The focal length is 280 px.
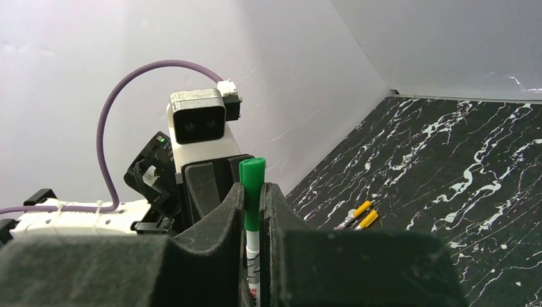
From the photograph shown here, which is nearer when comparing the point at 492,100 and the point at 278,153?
the point at 492,100

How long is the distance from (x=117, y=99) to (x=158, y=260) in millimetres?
751

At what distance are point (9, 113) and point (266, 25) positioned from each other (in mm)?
639

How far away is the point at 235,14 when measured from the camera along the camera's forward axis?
0.694m

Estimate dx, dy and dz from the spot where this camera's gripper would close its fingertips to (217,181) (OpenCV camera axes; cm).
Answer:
(-3.6, 0.4, 7.7)

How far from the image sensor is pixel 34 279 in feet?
0.100

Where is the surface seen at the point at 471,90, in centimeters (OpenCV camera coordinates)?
(42.3, -13.9, 58.0)

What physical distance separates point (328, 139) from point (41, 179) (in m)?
0.761

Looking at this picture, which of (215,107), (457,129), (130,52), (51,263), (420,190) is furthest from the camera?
(130,52)

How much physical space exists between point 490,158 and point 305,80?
0.475 m

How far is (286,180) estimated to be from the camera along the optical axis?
83.3 cm

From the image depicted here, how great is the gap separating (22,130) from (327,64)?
2.558 feet

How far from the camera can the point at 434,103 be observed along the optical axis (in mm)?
646

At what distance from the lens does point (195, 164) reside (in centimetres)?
22.1

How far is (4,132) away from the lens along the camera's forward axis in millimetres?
631

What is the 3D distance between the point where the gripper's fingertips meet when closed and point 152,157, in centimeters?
17.8

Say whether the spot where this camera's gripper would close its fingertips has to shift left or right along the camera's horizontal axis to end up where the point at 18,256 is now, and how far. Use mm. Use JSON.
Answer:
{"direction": "left", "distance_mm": 21}

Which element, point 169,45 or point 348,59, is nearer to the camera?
point 169,45

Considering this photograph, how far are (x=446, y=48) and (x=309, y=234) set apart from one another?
0.681 meters

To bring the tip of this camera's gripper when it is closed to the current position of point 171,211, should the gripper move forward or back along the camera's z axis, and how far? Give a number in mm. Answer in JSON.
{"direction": "forward", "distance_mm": 163}

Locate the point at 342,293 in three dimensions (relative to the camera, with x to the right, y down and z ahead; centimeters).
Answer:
(0.8, 1.5, 3.0)

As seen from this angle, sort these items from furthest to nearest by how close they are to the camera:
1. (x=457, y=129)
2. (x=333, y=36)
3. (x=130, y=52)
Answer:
1. (x=333, y=36)
2. (x=130, y=52)
3. (x=457, y=129)

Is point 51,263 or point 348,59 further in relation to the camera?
point 348,59

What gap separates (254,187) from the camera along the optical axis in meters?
0.137

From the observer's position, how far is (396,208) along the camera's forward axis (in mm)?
506

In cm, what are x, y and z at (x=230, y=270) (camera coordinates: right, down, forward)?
(-1.1, 3.0, 7.3)

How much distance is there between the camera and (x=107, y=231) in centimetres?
34.1
